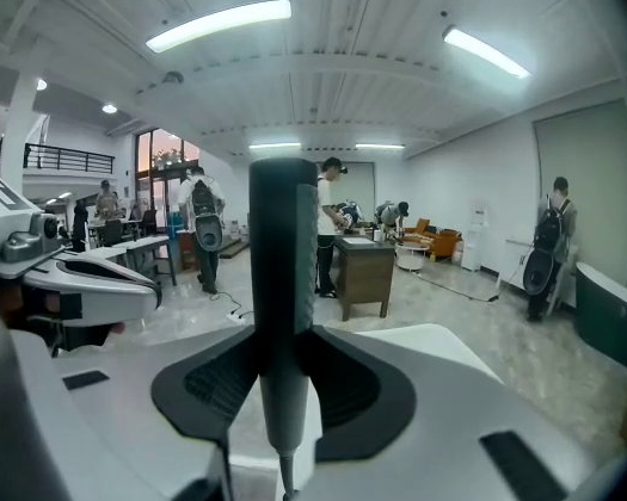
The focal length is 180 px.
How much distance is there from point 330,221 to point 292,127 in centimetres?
271.0

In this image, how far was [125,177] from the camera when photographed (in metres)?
4.67

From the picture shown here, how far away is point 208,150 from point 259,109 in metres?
2.17

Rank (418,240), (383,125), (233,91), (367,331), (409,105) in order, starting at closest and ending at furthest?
(367,331) < (233,91) < (409,105) < (383,125) < (418,240)

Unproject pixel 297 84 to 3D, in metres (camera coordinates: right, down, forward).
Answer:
(-0.151, -2.346, 1.957)

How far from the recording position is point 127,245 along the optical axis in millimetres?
1593

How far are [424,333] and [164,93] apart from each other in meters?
3.62

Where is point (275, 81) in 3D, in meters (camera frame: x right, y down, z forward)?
(-0.457, -2.314, 1.844)

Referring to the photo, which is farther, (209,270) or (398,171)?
(398,171)

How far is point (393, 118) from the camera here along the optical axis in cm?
299.2

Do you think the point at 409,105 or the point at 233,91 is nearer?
the point at 233,91

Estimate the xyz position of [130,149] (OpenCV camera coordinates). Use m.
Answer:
(-7.365, -4.092, 4.483)

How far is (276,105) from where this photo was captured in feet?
8.16

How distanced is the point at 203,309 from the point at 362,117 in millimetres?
4221

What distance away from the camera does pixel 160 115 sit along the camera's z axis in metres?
1.86

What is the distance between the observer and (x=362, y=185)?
5459 mm

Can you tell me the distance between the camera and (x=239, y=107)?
93.45 inches

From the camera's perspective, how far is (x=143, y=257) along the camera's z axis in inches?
75.35

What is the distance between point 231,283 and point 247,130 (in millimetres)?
3253

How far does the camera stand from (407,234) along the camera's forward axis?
4794mm

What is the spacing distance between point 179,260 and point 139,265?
1.47 meters

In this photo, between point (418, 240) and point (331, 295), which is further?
point (418, 240)

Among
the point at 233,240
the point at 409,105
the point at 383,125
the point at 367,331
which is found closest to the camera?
the point at 367,331
